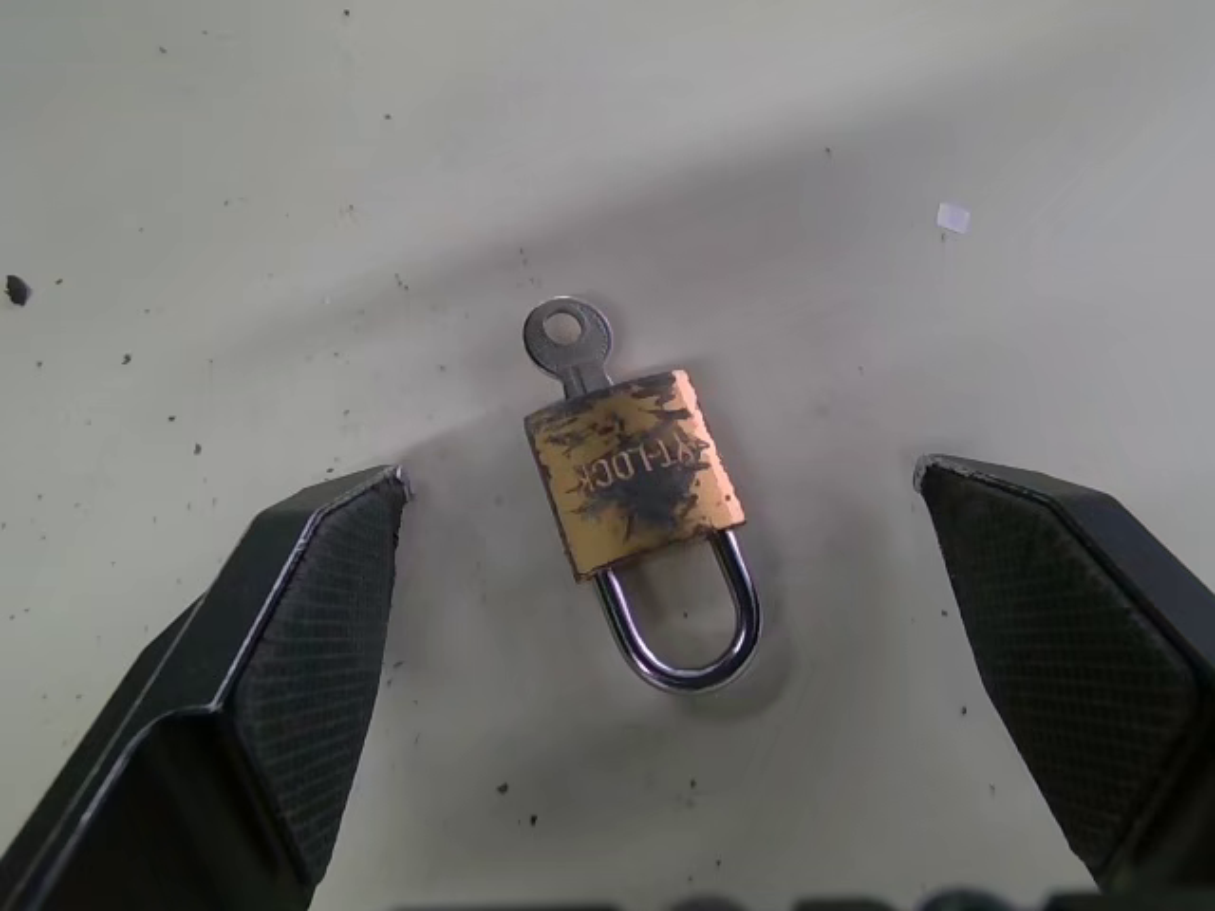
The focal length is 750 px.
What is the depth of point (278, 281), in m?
0.115
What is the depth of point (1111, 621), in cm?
6.4
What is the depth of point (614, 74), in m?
0.125
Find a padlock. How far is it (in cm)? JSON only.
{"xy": [631, 465], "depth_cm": 10.0}
